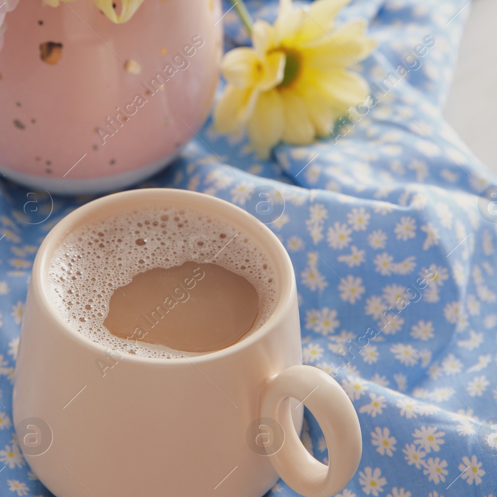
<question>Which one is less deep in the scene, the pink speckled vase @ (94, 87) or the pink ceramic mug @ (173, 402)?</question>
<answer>pink ceramic mug</answer>
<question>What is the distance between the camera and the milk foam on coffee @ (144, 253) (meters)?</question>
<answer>0.512</answer>
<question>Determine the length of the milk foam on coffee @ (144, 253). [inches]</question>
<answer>3.0</answer>
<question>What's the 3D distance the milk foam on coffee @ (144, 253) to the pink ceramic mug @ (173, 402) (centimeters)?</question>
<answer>6.9</answer>
